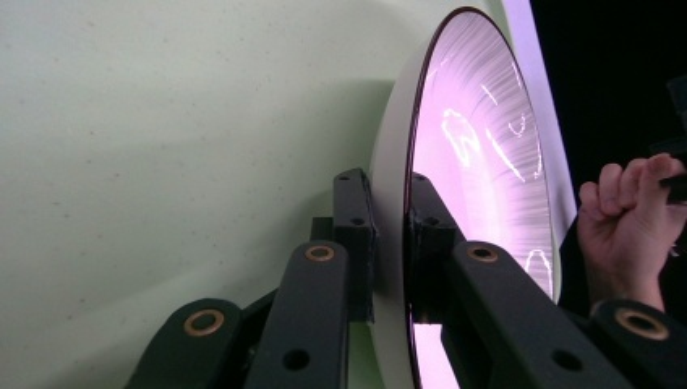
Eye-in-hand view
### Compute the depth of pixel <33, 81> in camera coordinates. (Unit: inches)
3.3 inches

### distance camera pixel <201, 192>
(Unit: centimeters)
11.0 centimeters

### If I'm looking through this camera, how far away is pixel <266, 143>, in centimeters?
13.0 centimeters

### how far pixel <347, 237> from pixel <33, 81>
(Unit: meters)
0.084 meters

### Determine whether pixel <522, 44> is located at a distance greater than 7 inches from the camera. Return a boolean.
true

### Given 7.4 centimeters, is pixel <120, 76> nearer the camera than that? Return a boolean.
false

